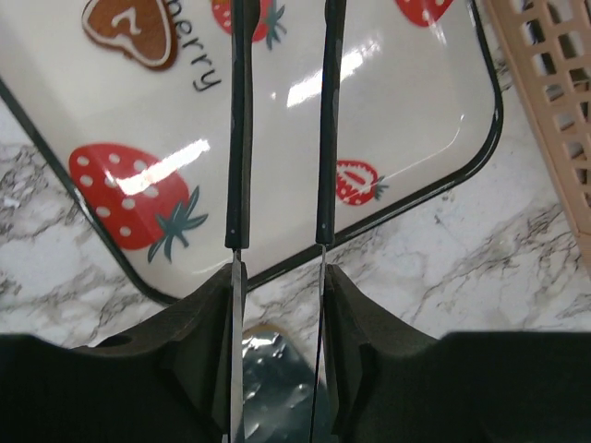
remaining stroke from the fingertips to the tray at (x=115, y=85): 12 centimetres
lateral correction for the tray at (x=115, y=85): Left
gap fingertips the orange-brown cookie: 16 centimetres
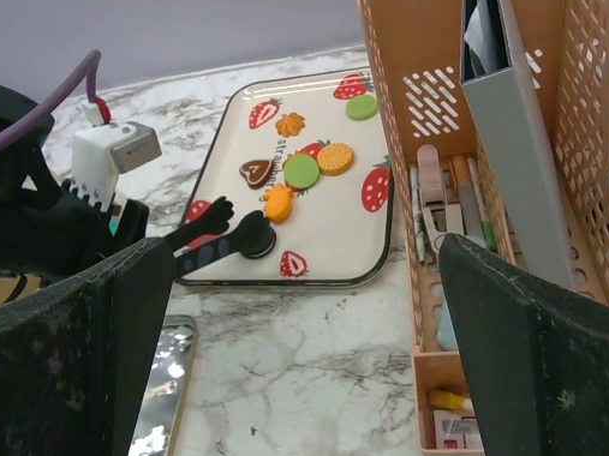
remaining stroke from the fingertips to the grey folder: 6 centimetres
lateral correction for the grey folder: Right
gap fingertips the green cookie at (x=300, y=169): 45 centimetres
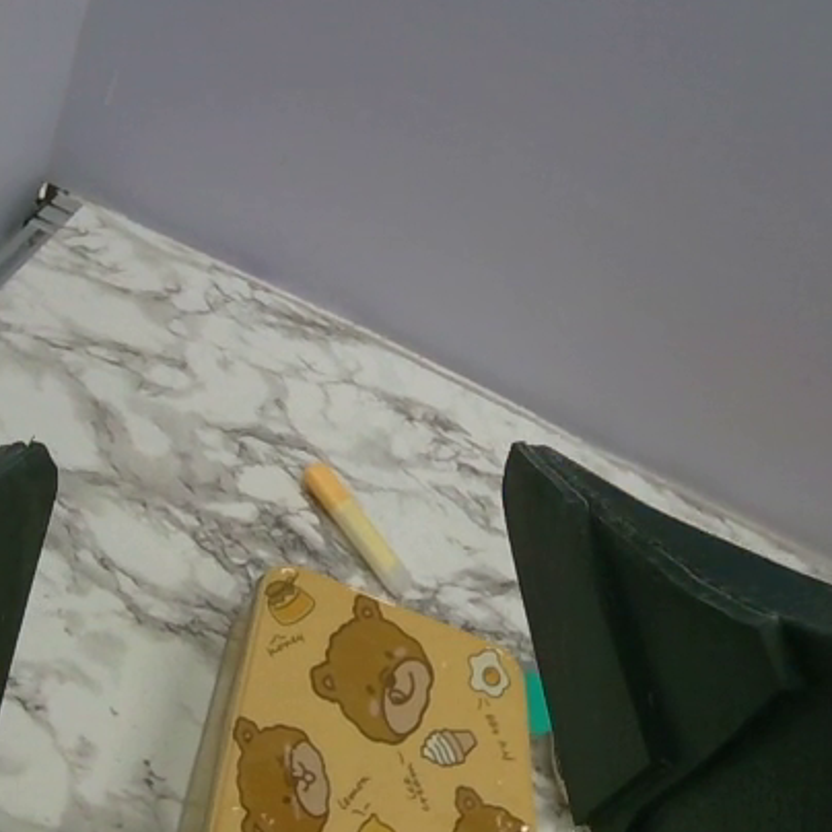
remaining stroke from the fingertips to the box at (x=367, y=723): 5 centimetres
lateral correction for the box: Right
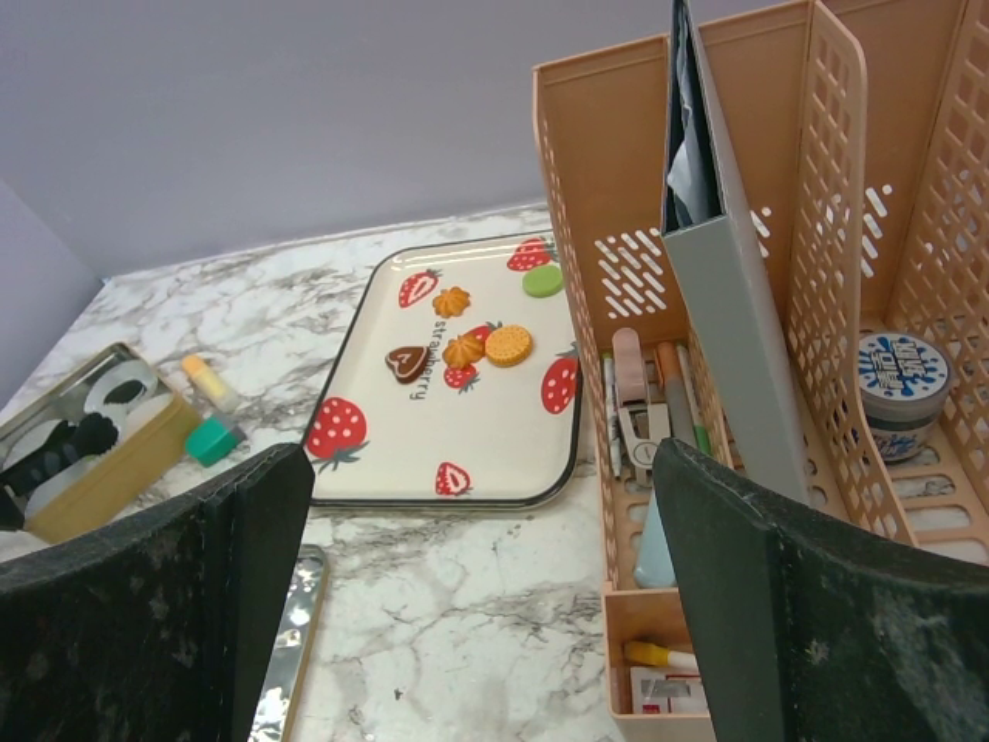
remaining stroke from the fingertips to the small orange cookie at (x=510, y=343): 33 centimetres
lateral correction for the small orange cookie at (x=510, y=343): Right
